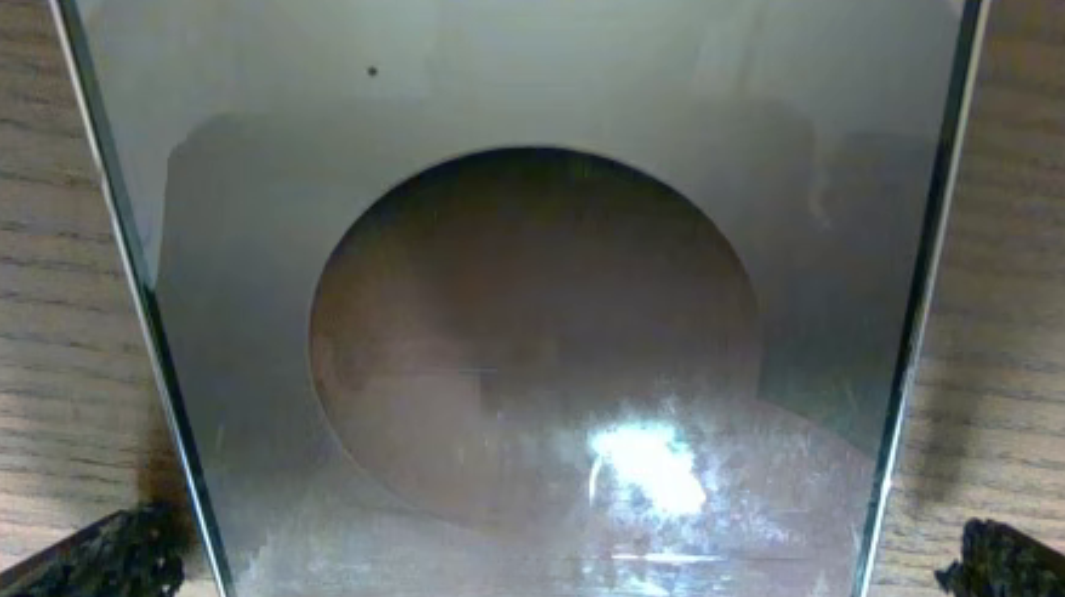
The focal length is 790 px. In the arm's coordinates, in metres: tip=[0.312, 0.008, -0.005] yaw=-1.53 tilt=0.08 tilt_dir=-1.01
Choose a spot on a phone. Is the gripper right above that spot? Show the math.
Phone: at (522, 98)
Where the gripper would land: (571, 547)
Offset right in the image ≈ -0.005 m
Offset up in the image ≈ 0.055 m
Image right, in the arm's axes = (cos(yaw), sin(yaw)) = (cos(-1.53), sin(-1.53)) = (0.041, -0.999)
Image up, in the arm's axes = (-sin(yaw), cos(yaw)) = (0.999, 0.041)
Move = offset right · image right + offset up · image up = -0.005 · (0.041, -0.999) + 0.055 · (0.999, 0.041) = (0.055, 0.007) m
Target = tip + move = (0.312, 0.008) + (0.055, 0.007) = (0.367, 0.015) m
Length of the move = √(0.055² + 0.007²) = 0.055 m
Lined up (within 0.02 m)? 0.055 ≥ 0.02, so no
